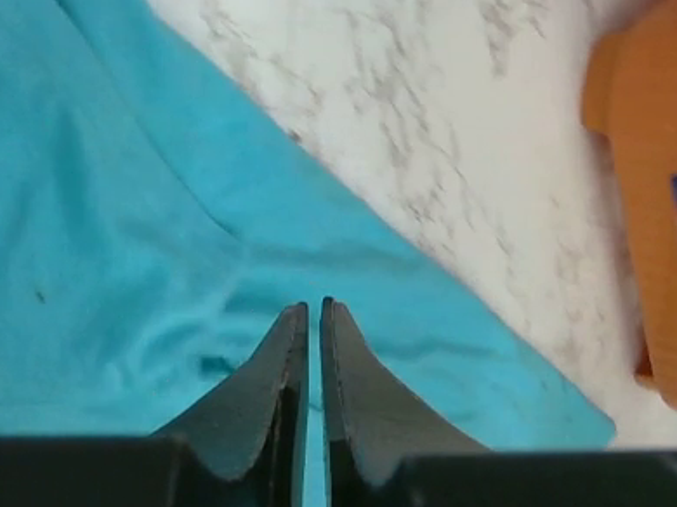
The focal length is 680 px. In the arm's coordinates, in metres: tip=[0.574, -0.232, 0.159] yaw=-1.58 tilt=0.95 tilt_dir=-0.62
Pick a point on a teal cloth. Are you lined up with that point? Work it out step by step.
Teal cloth: at (33, 224)
Spot straight below the gripper: (90, 242)
Gap right in the image: about -0.019 m
Gap up in the image: about 0.008 m
Image right, in the arm's axes = (cos(yaw), sin(yaw)) = (cos(-1.58), sin(-1.58)) = (-0.009, -1.000)
Image up, in the arm's axes = (-sin(yaw), cos(yaw)) = (1.000, -0.009)
Move = gap right * image right + gap up * image up = -0.019 * (-0.009, -1.000) + 0.008 * (1.000, -0.009) = (0.008, 0.019) m
New position = tip + move = (0.574, -0.232) + (0.008, 0.019) = (0.582, -0.213) m
Distance to move = sqrt(0.008^2 + 0.019^2) = 0.021 m
Lined up (within 0.02 m)? 0.021 >= 0.02, so no
